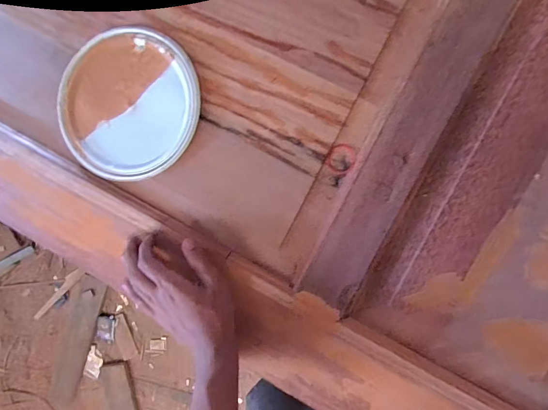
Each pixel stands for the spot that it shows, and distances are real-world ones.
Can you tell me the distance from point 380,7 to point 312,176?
7.74 inches

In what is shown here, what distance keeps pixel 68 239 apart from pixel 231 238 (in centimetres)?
20.7

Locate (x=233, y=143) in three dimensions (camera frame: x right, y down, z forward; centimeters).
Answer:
(-4.7, -7.2, 40.8)

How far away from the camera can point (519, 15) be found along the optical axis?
360 millimetres

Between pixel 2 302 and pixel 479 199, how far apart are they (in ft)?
6.077

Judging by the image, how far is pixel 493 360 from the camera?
1.221 ft

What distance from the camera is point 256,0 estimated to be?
403mm

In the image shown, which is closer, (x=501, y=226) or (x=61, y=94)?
(x=501, y=226)

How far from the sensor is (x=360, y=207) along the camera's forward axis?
0.385 m

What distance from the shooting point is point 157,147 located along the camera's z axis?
41.4 cm

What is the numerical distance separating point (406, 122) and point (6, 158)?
0.496 m

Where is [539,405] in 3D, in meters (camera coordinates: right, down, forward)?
(0.278, 0.211, 0.366)

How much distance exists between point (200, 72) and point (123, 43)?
0.329ft

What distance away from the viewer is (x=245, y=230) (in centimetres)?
41.2

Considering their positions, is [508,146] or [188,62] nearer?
[508,146]

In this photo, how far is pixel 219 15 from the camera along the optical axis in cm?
41.0

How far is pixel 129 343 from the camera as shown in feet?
4.616

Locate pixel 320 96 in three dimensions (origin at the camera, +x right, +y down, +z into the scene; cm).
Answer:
(5.3, -12.3, 39.6)

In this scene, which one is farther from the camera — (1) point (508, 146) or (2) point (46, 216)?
(2) point (46, 216)

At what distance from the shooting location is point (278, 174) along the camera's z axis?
0.402m

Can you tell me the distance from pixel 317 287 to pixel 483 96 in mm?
270
